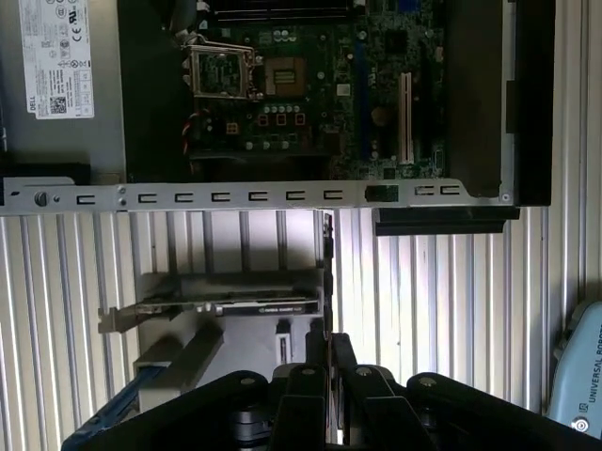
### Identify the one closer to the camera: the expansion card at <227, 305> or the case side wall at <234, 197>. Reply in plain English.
Looking at the expansion card at <227, 305> and the case side wall at <234, 197>, what sits nearer the lens is the case side wall.

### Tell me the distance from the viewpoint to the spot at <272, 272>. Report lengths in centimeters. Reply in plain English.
The z-distance from the camera to the spot at <272, 272> is 39.3 centimeters.

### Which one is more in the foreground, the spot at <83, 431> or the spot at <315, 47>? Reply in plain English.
When the spot at <83, 431> and the spot at <315, 47> are compared by distance to the camera, the closer is the spot at <83, 431>.

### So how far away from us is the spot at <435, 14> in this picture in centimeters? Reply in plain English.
The spot at <435, 14> sits 36.1 centimeters from the camera.

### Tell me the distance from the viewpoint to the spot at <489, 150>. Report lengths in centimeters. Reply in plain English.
The scene depth at the spot at <489, 150> is 24.7 centimeters.

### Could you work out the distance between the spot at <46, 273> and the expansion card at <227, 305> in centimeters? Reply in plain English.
The distance from the spot at <46, 273> to the expansion card at <227, 305> is 22.5 centimeters.

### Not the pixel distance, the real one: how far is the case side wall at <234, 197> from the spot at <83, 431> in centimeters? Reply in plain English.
The estimated distance from the spot at <83, 431> to the case side wall at <234, 197> is 20.3 centimeters.

